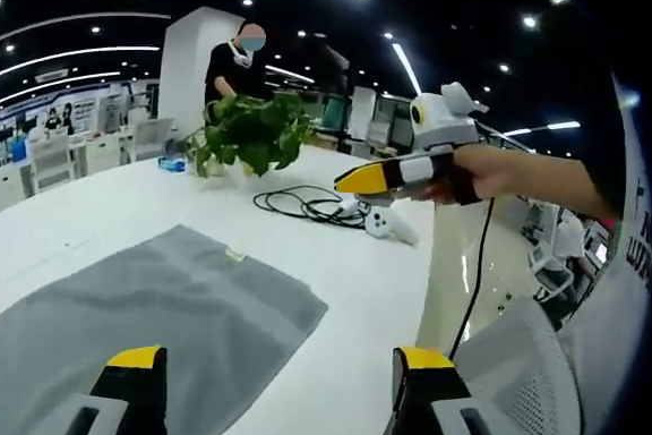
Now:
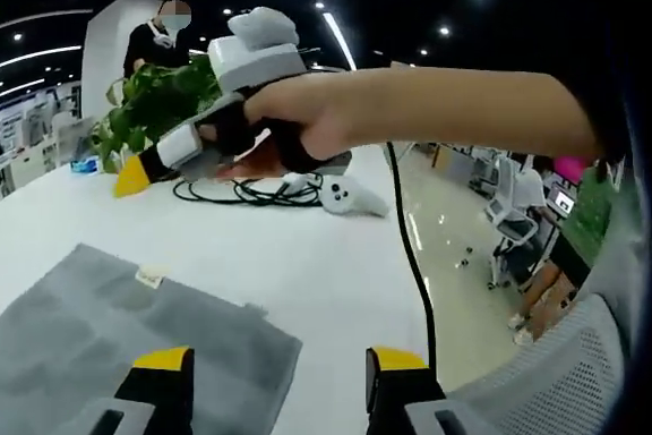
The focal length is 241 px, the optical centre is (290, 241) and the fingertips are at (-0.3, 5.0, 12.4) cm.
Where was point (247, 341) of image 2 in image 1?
[295, 298]
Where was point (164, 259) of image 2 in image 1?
[246, 245]
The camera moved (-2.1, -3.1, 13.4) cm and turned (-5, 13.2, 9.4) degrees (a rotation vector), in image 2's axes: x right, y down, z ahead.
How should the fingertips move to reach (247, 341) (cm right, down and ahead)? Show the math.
Same point in image 1: (295, 298)
Lens distortion: too large to triangulate
Depth ≈ 19.6 cm
Right of the camera ≈ -3.8 cm
Down from the camera ≈ 8.7 cm
Offset = (right, down, depth) - fingertips = (-3.8, 8.7, 19.6) - (-0.3, 5.0, 12.4) = (-3.5, 3.7, 7.2) cm
Between the fingers? no
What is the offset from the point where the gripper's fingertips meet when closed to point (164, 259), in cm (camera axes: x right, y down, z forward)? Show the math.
Same point in image 1: (246, 245)
Lens distortion: too large to triangulate
Depth ≈ 27.0 cm
Right of the camera ≈ -15.7 cm
Down from the camera ≈ 2.3 cm
Offset = (right, down, depth) - fingertips = (-15.7, 2.3, 27.0) - (-0.3, 5.0, 12.4) = (-15.4, -2.7, 14.6) cm
Between the fingers? no
